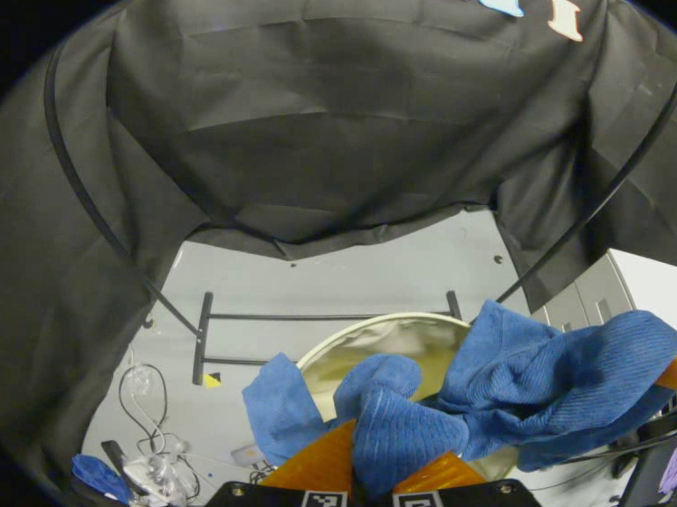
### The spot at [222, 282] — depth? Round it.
roughly 99cm

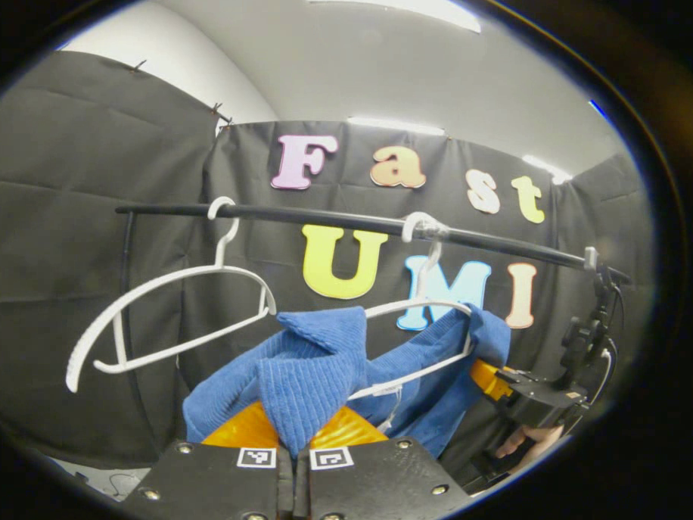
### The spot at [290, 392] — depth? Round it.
roughly 10cm

